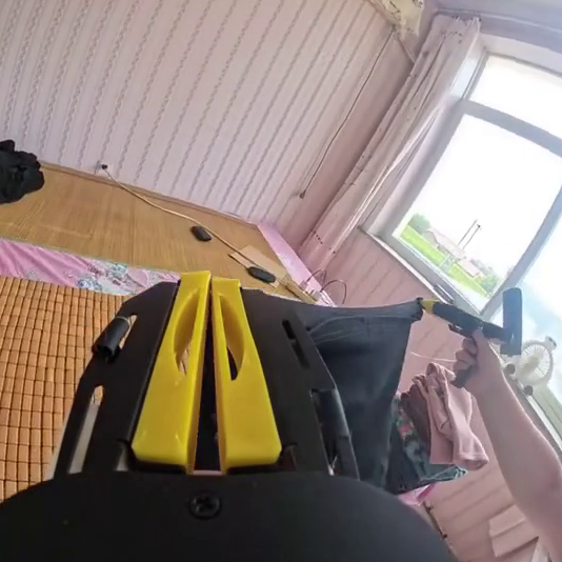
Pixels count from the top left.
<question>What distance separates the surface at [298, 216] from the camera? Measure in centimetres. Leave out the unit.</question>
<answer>262.4</answer>
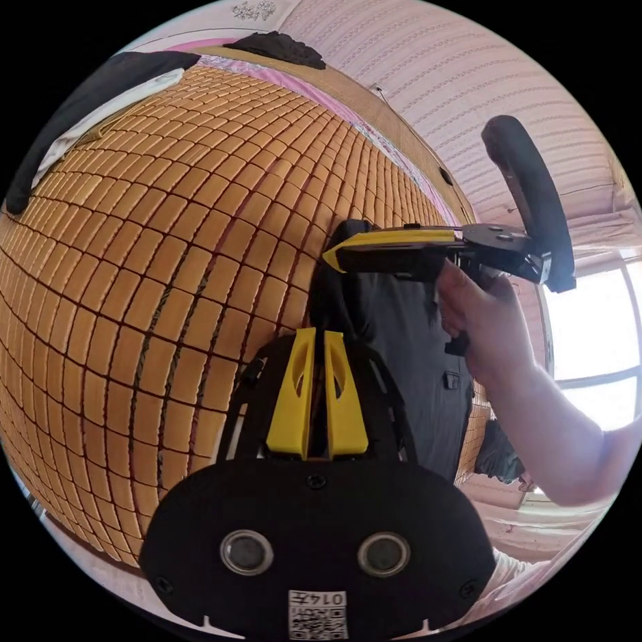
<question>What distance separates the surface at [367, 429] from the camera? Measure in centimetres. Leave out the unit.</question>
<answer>6.4</answer>
